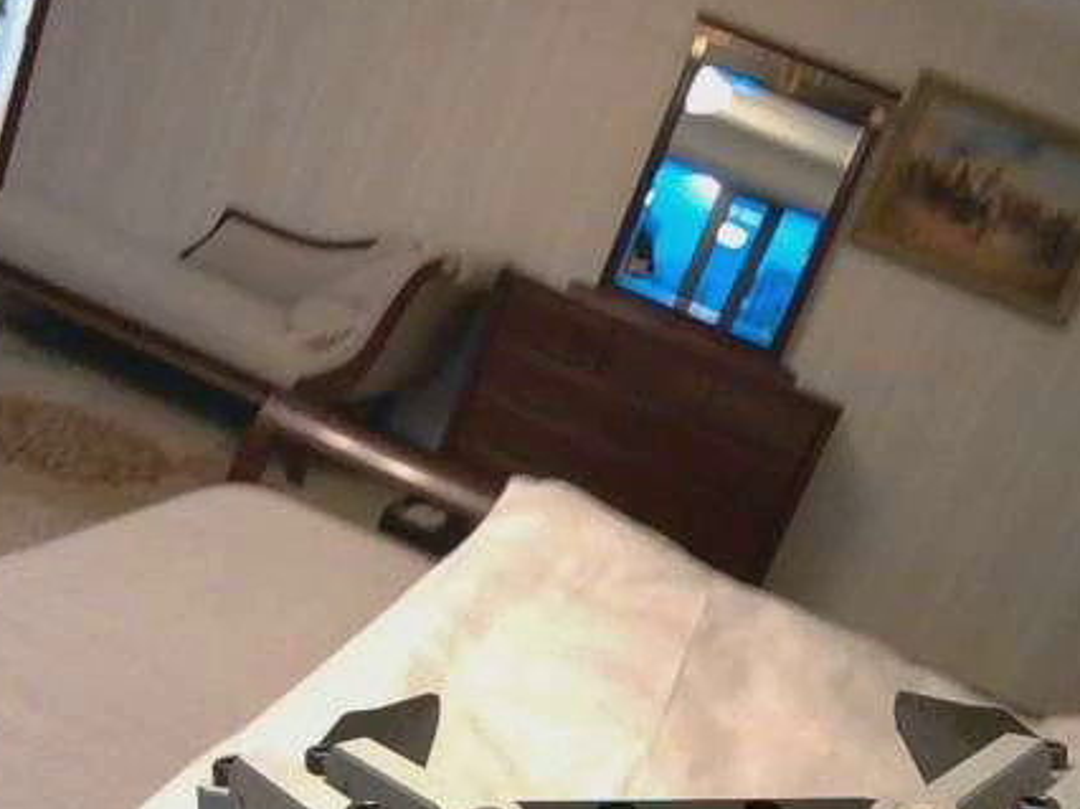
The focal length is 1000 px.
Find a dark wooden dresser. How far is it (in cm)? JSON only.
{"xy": [693, 434], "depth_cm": 314.6}
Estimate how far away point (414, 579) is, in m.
1.63
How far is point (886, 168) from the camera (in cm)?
341.4
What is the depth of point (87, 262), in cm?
311.6
